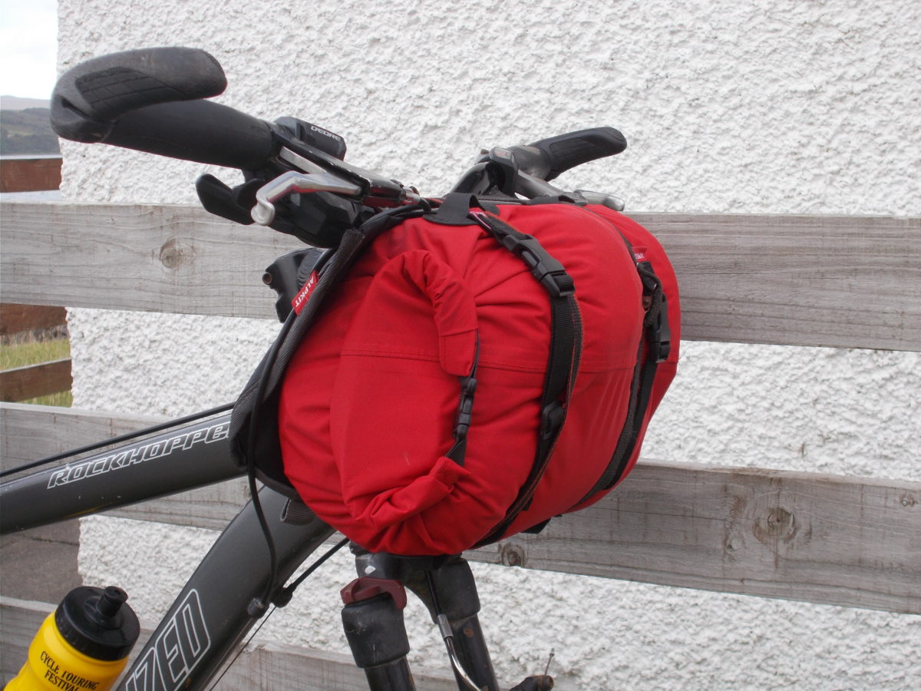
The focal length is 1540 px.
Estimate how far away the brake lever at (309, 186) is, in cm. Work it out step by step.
Edge pixels: (254, 221), (356, 185)
True span ~ 6.0 cm
Span in pixels = sqrt((356 - 254)**2 + (221 - 185)**2) = 108 px
Distance from the camera = focal length * true span / span in pixels = 1540 * 6.0 / 108 = 85.6 cm
